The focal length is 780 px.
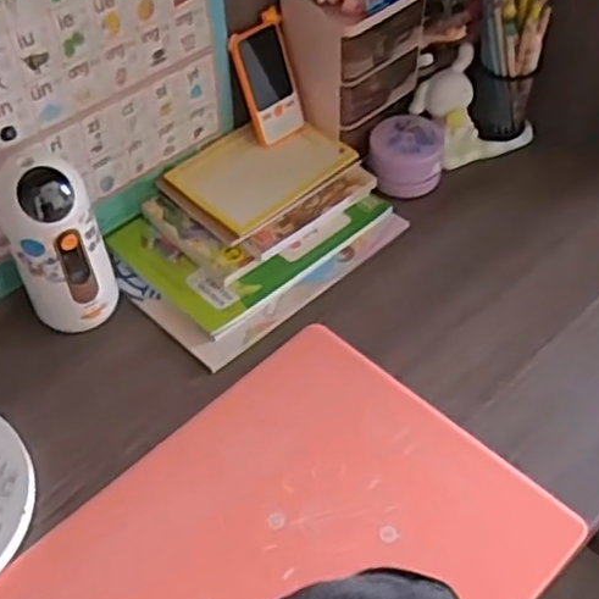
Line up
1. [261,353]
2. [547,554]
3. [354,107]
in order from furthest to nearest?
[354,107]
[261,353]
[547,554]

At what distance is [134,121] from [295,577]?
0.46 meters

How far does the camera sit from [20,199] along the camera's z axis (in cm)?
66.6

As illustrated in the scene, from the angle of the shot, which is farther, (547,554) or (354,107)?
(354,107)

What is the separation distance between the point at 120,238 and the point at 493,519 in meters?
0.47

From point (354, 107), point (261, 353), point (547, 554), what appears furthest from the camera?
point (354, 107)

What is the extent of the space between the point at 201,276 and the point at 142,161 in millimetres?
136

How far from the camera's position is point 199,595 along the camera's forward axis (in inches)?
23.63

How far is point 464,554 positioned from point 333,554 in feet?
0.35

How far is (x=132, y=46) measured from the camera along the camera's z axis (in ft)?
2.41

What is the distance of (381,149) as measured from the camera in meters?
0.87

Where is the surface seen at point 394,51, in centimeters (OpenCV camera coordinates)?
(10.0, -25.9, 86.4)

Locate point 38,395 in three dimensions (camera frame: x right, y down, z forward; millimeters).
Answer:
(-244, 91, 720)

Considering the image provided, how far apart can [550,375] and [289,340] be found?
9.71 inches

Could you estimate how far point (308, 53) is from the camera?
0.84 metres

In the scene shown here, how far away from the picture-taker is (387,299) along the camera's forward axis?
2.574 feet

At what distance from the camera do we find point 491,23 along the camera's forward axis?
2.730 ft

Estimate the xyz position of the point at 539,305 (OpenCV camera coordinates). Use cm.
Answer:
(23.7, 0.9, 78.2)

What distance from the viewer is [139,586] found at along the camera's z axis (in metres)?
0.61

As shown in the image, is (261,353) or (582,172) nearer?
(261,353)

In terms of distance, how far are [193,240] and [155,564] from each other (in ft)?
1.11

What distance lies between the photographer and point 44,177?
2.211 feet
